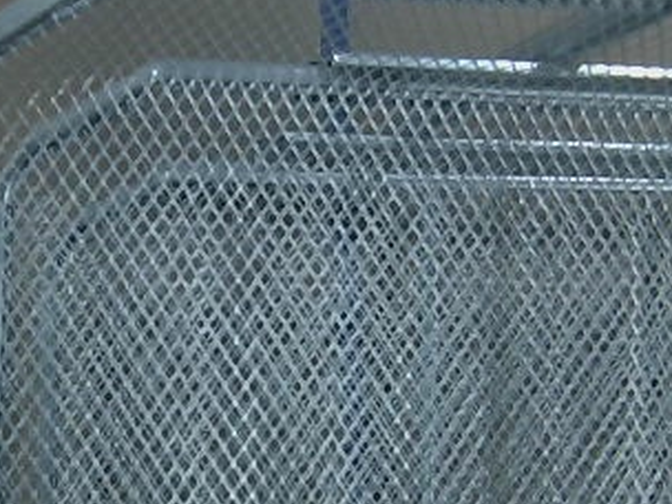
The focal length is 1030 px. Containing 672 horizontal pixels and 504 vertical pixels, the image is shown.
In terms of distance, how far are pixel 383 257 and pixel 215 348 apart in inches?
2.61

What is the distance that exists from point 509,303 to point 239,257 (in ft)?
0.31

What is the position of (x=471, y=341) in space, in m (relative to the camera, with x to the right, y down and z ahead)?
(0.046, 0.031, 0.362)

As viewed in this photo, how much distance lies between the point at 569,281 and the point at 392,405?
76mm

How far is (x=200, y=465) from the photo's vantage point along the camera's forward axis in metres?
0.34

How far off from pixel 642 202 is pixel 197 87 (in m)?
0.20

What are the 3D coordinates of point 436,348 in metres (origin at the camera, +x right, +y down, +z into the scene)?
(0.034, 0.033, 0.360)

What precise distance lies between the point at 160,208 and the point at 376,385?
9.6cm

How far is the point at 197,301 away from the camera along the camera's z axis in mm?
348

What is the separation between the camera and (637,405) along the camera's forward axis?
36.9 centimetres

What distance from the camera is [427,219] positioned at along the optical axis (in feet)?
1.20

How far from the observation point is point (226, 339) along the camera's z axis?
34.8 centimetres

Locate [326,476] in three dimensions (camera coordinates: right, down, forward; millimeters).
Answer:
(-3, 76, 345)

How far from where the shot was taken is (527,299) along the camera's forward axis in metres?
0.37

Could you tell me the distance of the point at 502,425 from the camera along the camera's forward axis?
0.36 meters

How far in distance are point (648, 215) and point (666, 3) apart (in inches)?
7.69

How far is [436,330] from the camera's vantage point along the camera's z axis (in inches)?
14.19

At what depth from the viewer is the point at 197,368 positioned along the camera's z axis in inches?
13.54
